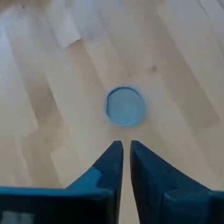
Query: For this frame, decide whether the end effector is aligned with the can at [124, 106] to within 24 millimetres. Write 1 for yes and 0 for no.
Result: 0
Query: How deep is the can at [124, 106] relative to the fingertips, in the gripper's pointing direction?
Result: 0.231 metres.
